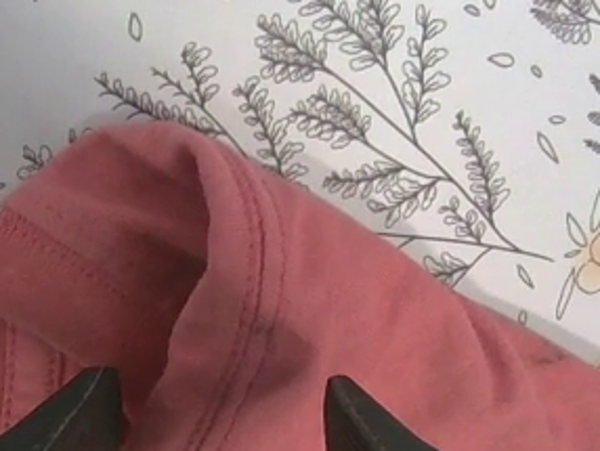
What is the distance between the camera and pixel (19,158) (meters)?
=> 0.148 m
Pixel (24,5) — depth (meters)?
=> 0.140 m
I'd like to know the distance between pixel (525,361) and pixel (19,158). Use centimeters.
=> 12.0 cm
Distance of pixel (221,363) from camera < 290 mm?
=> yes
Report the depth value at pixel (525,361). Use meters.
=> 0.191 m
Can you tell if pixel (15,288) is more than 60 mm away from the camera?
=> yes
